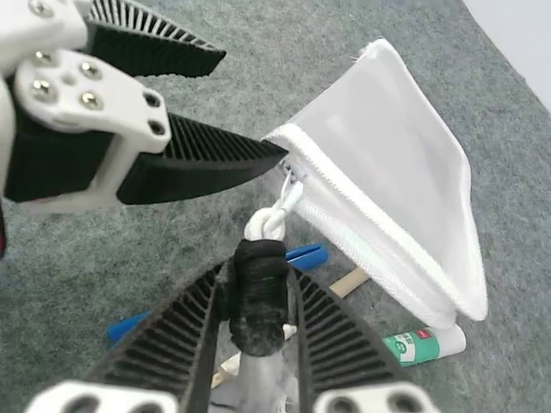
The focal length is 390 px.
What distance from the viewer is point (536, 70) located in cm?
41.3

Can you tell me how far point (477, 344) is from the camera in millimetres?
270

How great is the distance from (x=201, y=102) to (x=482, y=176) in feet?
0.838

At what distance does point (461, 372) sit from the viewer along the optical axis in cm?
26.0

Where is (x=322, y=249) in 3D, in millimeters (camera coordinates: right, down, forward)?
(26, 29, 259)

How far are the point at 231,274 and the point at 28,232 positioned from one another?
17.0 centimetres

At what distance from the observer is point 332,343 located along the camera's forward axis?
9.3 cm

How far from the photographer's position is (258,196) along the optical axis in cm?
27.1

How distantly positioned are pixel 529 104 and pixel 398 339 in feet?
1.047

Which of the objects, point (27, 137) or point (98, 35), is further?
point (98, 35)

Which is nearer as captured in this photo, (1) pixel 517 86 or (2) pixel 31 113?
(2) pixel 31 113

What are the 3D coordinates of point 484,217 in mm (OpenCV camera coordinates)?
(166, 9, 322)

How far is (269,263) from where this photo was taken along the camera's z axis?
12.5cm

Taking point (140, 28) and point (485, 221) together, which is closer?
point (140, 28)

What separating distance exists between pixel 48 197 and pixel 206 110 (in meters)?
0.217

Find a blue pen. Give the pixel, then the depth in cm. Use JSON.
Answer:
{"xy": [303, 256], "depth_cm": 25.3}

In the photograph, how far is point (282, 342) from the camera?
0.123 metres

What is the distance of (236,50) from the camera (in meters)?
0.346

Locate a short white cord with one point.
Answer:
(280, 212)
